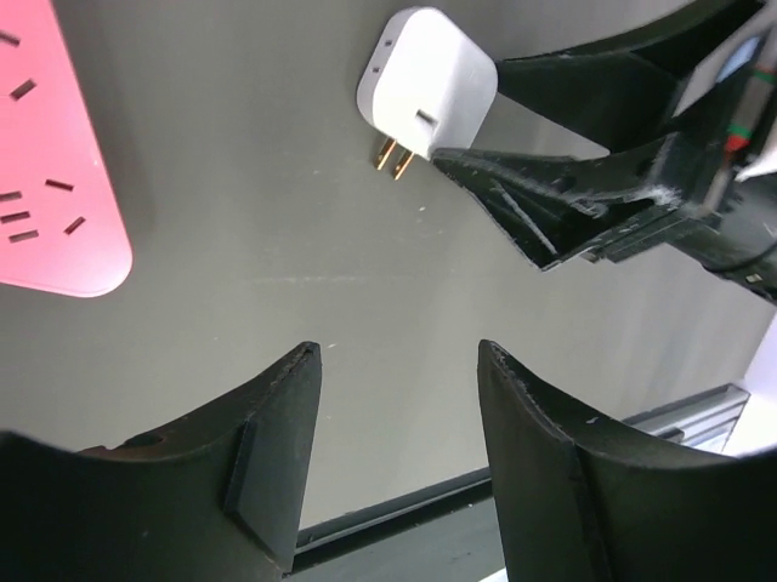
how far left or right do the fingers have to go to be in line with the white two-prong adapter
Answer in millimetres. 13 right
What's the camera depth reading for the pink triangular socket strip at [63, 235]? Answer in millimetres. 152
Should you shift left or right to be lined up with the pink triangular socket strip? left
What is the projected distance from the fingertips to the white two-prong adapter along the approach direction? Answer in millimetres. 133
